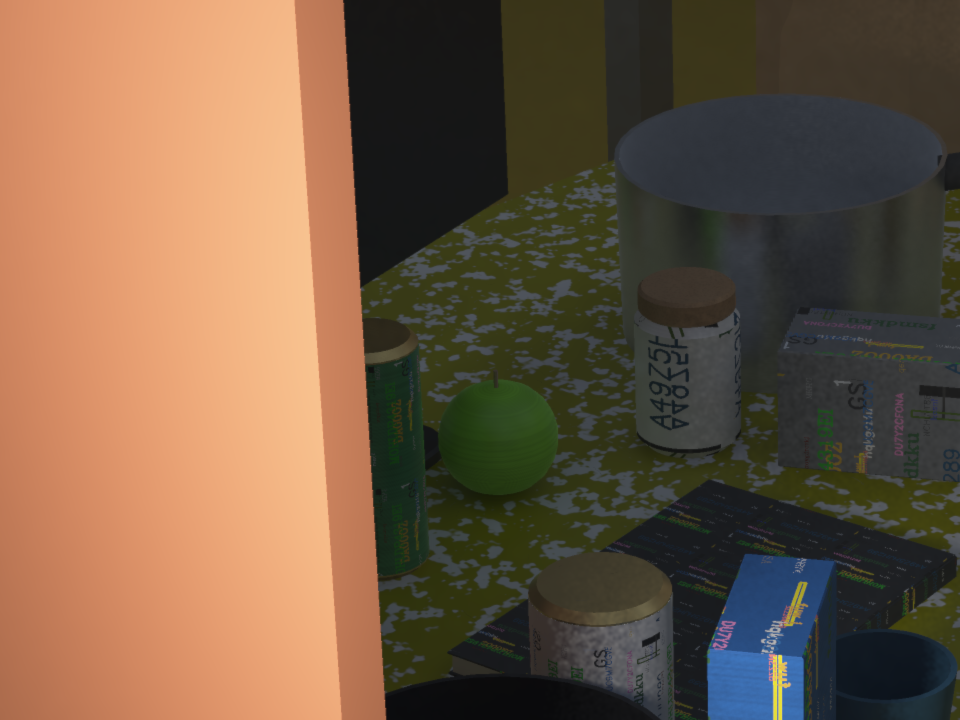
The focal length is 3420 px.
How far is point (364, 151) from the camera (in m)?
1.973
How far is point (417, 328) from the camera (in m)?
2.127
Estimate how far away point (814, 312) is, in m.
1.949
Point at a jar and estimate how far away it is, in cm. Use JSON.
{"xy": [687, 362], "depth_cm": 191.7}
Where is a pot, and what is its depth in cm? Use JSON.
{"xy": [786, 176], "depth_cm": 216.9}
